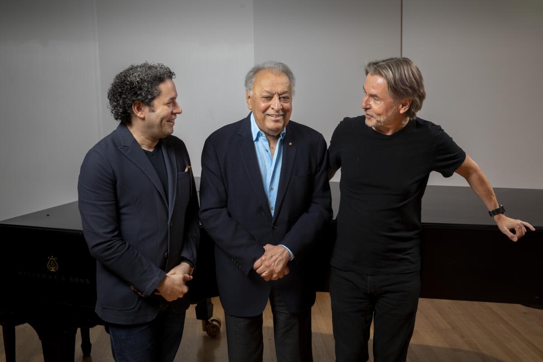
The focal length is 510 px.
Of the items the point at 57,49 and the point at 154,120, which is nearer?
the point at 154,120

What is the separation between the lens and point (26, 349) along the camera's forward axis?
10.7 feet

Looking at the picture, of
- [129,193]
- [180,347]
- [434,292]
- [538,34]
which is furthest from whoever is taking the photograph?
[538,34]

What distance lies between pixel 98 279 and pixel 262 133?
782 mm

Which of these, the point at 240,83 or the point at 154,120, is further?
the point at 240,83

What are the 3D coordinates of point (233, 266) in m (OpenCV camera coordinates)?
(-0.14, 0.32, 1.92)

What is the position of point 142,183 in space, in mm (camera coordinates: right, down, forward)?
(-433, 10, 1727)

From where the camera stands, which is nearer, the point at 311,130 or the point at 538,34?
the point at 311,130

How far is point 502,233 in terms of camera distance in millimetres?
2105

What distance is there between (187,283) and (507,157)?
11.1ft

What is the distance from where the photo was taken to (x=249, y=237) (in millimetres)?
1866

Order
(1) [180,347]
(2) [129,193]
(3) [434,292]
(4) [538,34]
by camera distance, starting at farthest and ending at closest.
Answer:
1. (4) [538,34]
2. (1) [180,347]
3. (3) [434,292]
4. (2) [129,193]

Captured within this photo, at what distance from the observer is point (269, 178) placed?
191 cm

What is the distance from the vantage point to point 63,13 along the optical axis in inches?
174

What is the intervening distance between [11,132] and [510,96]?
421 centimetres

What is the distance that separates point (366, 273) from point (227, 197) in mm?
577

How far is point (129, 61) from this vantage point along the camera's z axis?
4.61 metres

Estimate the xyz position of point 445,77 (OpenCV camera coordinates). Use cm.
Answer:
(147, -88, 436)

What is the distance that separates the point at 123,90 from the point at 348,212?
35.6 inches

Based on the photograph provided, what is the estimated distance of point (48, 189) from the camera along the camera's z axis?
14.8 ft

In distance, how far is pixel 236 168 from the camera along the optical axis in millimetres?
1889

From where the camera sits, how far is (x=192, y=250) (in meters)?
1.94

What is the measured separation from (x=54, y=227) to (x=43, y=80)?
2.61 m
